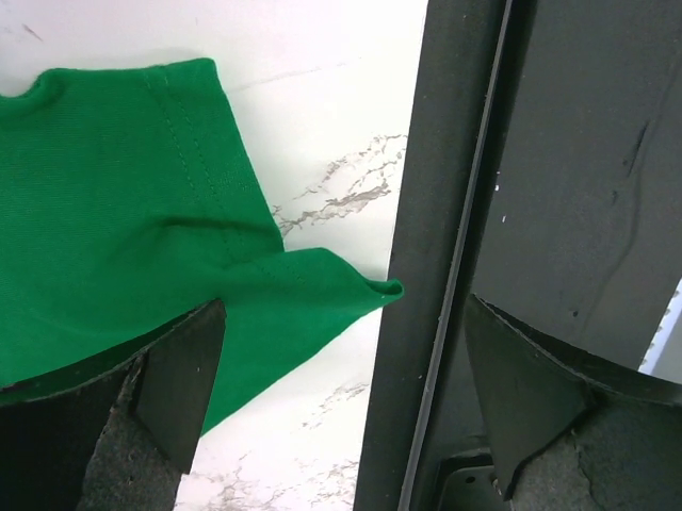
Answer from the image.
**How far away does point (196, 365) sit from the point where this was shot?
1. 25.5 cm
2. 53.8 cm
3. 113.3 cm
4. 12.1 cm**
4.

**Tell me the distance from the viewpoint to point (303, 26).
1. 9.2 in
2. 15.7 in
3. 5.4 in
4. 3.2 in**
3.

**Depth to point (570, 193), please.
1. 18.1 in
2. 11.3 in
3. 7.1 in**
3.

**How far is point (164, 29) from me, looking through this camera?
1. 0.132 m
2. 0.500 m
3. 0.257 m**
1.

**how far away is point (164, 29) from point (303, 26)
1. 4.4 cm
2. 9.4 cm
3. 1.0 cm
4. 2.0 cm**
1.

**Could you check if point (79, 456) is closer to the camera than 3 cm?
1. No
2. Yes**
1.

